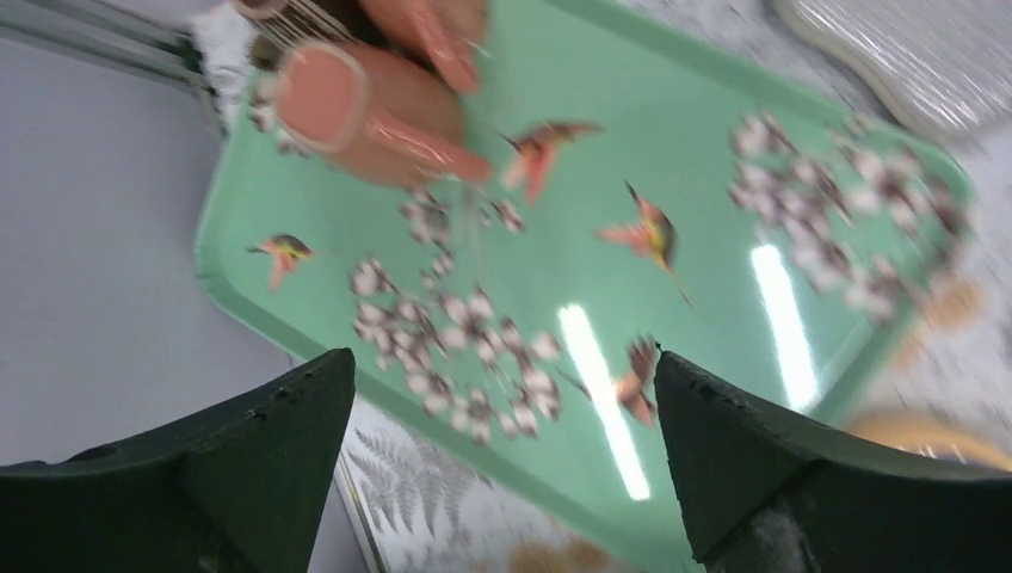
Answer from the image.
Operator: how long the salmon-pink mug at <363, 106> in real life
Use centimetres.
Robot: 12.2 centimeters
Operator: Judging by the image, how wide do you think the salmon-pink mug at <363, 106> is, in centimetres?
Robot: 7.4 centimeters
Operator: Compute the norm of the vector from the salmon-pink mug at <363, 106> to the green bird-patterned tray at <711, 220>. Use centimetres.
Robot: 21.2 centimeters
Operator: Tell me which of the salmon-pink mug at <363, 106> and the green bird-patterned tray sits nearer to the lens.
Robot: the salmon-pink mug
